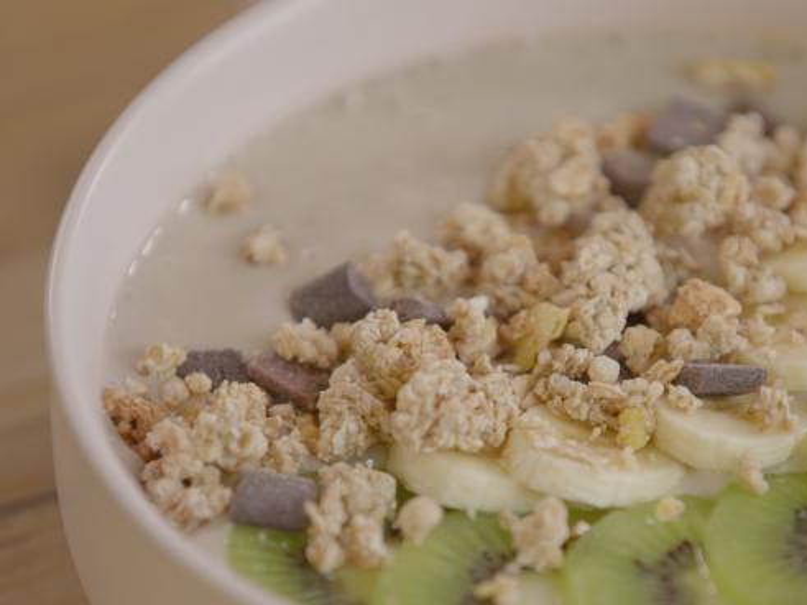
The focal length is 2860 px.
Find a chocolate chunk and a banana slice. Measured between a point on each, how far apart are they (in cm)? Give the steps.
Chocolate chunk: at (720, 378), depth ≈ 50.2 cm
Banana slice: at (585, 464), depth ≈ 48.5 cm
Gap across the image ≈ 2.8 cm
Depth gap = 50.2 − 48.5 = 1.7 cm
Distance = √(gap across the image² + depth gap²) = √(2.8² + 1.7²) = 3.3 cm
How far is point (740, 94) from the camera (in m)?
0.596
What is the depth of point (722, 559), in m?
0.474
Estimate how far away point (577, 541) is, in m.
0.478
